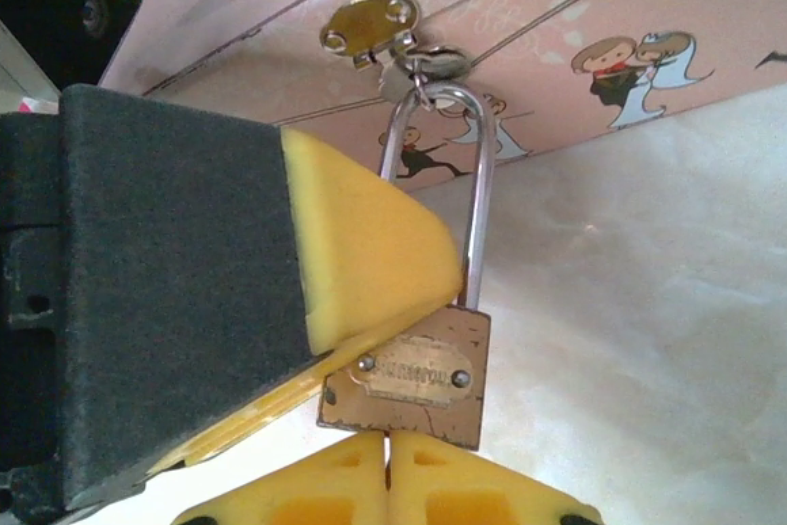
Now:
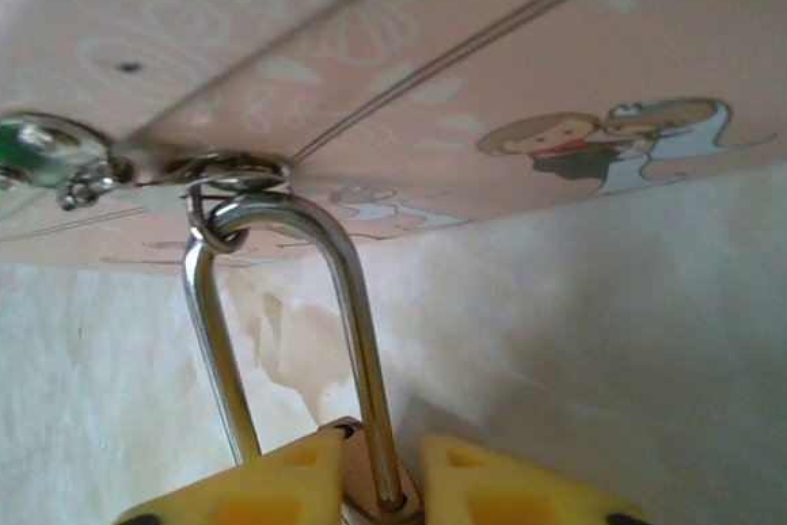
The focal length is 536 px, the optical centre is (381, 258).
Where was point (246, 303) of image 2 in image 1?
hidden
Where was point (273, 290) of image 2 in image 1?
hidden
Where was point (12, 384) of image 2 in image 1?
hidden
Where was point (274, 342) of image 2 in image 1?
hidden
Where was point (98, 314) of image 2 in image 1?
hidden
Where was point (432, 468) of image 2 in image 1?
on the gripper
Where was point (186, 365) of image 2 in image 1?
hidden
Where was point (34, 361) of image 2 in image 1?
hidden
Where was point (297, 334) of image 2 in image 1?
hidden
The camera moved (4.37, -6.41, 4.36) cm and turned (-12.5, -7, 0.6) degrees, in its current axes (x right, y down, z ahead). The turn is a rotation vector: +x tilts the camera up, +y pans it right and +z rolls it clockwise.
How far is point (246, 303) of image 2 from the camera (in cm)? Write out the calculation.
Match in image 1: hidden, so can't triangulate
Depth by eye ≈ 15.8 cm
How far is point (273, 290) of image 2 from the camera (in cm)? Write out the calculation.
Match in image 1: hidden, so can't triangulate
Depth by eye ≈ 14.9 cm
